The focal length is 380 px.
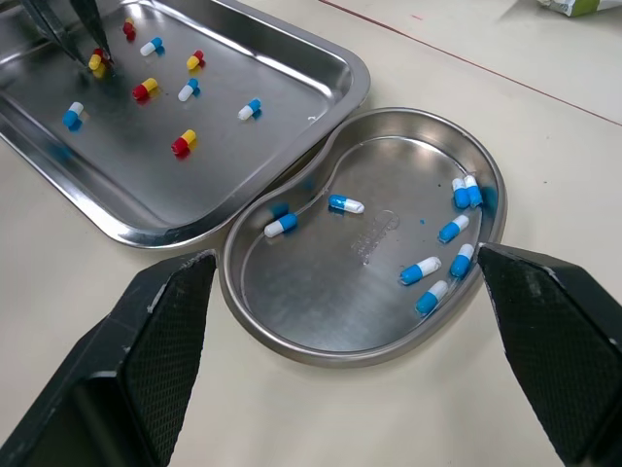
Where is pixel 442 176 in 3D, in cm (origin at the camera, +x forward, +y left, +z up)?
(24.0, -8.3, 3.6)

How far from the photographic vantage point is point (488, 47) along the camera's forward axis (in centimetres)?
31.9

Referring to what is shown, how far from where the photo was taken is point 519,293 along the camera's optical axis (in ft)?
0.269

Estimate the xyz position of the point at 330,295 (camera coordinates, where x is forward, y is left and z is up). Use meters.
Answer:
(0.199, -0.010, -0.032)

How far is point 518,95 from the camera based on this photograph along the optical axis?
28.2 centimetres

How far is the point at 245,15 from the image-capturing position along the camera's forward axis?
31.5 centimetres

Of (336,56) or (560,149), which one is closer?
(560,149)

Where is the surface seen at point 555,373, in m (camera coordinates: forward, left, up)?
(0.071, -0.046, -0.026)

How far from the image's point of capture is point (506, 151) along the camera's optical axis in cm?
25.1

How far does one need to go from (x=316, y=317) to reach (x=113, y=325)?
5.33 inches

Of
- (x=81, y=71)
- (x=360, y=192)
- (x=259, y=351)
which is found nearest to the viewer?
(x=259, y=351)

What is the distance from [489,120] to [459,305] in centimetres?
15.7

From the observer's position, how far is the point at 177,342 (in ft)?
0.242

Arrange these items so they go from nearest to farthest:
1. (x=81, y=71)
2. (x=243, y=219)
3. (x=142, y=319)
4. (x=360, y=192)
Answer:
(x=142, y=319)
(x=243, y=219)
(x=360, y=192)
(x=81, y=71)

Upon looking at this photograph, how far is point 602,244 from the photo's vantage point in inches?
8.25

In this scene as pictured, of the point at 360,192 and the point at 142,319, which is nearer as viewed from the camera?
the point at 142,319

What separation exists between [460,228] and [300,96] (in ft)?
0.518

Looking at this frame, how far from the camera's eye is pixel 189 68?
314 millimetres

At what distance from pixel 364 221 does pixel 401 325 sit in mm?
67

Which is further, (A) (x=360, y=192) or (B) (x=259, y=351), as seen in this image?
(A) (x=360, y=192)

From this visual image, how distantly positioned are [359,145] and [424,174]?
4.7 cm

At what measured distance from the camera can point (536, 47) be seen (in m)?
0.317

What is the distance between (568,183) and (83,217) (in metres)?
0.299
